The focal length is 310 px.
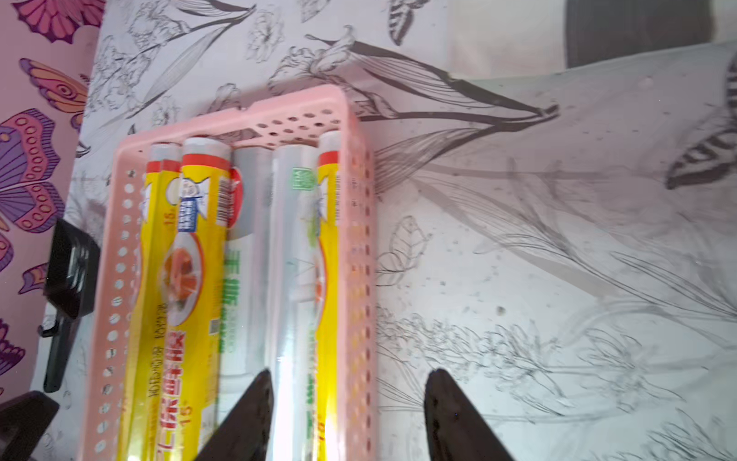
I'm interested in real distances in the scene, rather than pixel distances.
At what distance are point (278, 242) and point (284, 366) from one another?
0.297 feet

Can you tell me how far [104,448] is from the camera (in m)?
0.277

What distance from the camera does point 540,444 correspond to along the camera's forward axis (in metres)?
0.218

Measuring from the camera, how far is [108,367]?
0.284 metres

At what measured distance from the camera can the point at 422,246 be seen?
0.257 m

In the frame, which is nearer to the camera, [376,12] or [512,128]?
[512,128]

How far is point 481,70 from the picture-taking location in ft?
0.826

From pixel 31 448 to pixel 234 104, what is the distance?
0.312 metres

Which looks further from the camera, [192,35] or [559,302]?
[192,35]

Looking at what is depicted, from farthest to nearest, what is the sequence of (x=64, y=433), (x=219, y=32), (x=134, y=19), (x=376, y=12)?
(x=134, y=19) > (x=64, y=433) > (x=219, y=32) > (x=376, y=12)

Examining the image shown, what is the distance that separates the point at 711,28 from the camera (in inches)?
8.03

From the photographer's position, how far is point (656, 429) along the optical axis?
0.198m

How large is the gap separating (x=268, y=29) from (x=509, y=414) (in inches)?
16.32

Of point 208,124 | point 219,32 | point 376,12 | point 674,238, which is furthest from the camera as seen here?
point 219,32

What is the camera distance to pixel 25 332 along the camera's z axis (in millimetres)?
483

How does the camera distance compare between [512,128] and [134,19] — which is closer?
[512,128]

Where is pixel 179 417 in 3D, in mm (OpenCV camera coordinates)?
(-143, 130, 232)

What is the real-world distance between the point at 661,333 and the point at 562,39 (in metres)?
0.197

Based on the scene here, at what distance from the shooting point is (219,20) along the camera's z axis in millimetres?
375

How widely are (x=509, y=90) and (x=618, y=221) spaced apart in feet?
0.377

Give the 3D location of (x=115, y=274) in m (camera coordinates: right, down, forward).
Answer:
(-0.243, 0.039, 0.285)

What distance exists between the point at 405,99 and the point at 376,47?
63 mm

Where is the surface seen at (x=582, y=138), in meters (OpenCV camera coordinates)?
(0.150, -0.061, 0.224)
